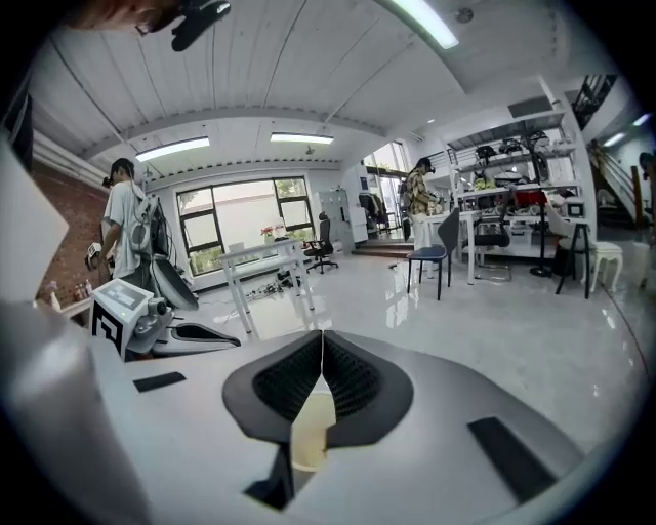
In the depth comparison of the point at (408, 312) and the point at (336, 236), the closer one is the point at (408, 312).
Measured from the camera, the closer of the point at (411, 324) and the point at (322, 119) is the point at (411, 324).
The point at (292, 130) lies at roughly 2.50 m from the camera.
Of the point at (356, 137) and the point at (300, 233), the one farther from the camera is the point at (300, 233).
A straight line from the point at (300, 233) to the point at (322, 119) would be 2.99 m long.
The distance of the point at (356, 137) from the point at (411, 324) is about 3.99 m.
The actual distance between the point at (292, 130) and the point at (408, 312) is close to 3.50 m.
